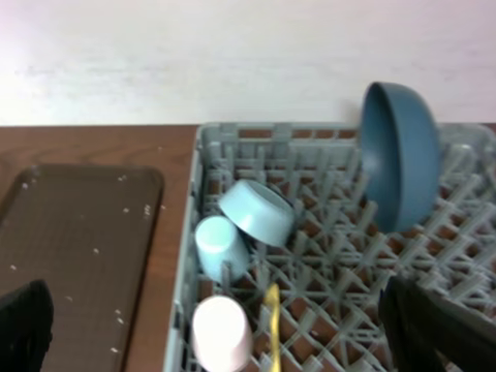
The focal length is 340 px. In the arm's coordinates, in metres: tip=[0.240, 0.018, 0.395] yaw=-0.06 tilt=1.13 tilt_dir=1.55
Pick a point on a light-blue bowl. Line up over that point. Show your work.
Light-blue bowl: pixel (400, 144)
Going straight down, the gripper lands: below the image
Error right in the image ≈ 0.189 m
Error up in the image ≈ 0.230 m
Image right, in the arm's axes = (cos(yaw), sin(yaw)) = (cos(-0.06), sin(-0.06)) = (0.998, -0.060)
Image up, in the arm's axes = (-sin(yaw), cos(yaw)) = (0.060, 0.998)
Move = error right · image right + error up · image up = 0.189 · (0.998, -0.060) + 0.230 · (0.060, 0.998) = (0.202, 0.218) m
Target = tip + move = (0.240, 0.018) + (0.202, 0.218) = (0.442, 0.236) m
Distance to move = √(0.202² + 0.218²) = 0.297 m
Already lined up (within 0.02 m)? 0.297 ≥ 0.02, so no
